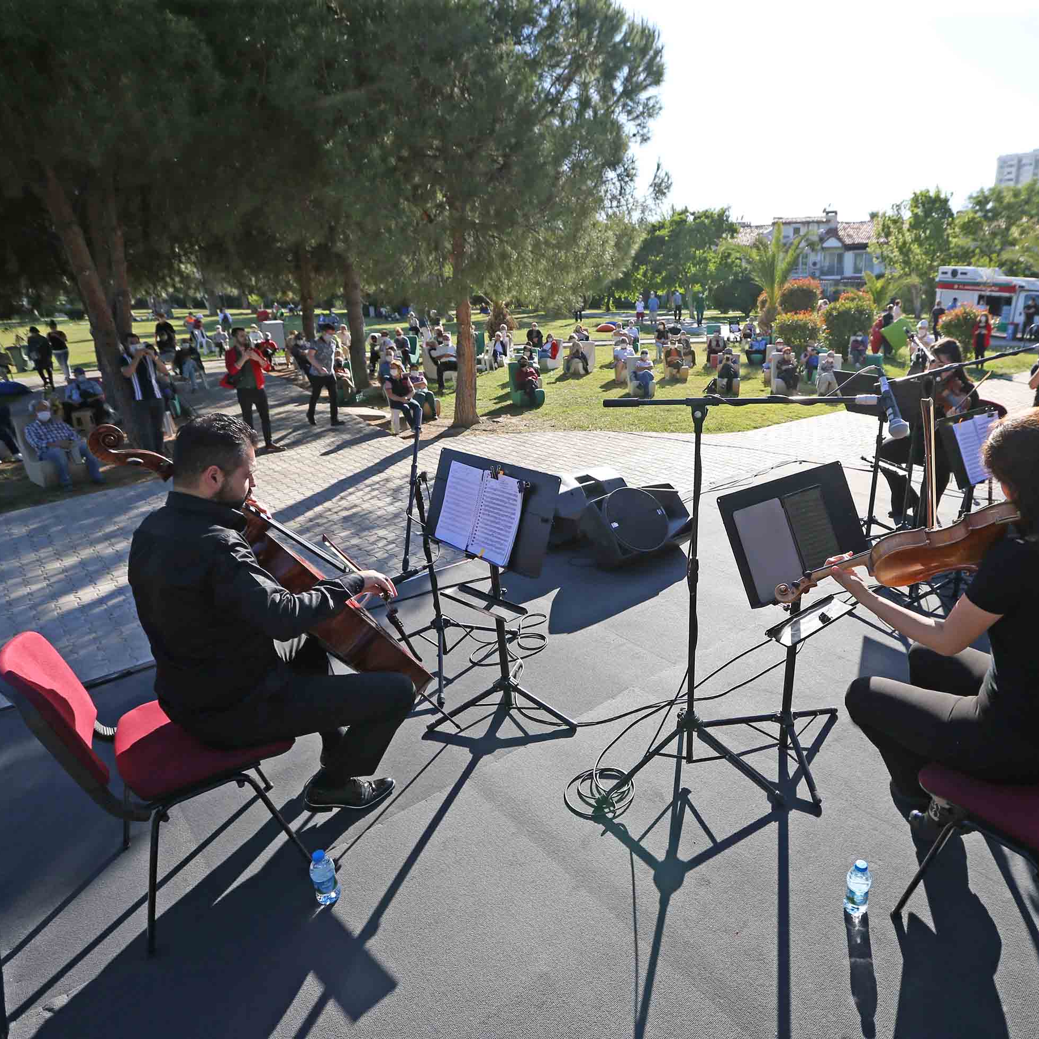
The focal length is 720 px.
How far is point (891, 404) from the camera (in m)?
3.303
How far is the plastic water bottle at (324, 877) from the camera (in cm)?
275.2
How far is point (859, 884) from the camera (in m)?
2.635
